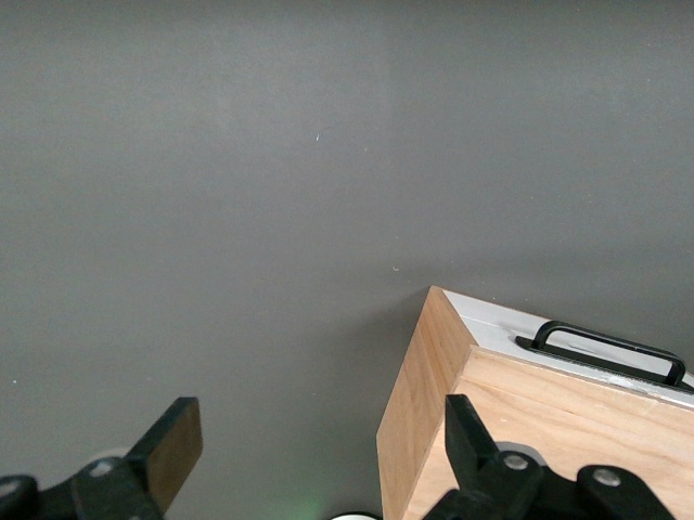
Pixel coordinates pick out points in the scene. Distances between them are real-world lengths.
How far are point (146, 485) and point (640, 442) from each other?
468 mm
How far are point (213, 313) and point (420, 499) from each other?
366 mm
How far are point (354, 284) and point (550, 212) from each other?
285 mm
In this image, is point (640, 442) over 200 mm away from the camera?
yes
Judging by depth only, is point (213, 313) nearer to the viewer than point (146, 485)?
no
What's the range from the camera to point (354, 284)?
595 mm
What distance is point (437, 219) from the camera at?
572 mm
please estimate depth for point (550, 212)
568 mm
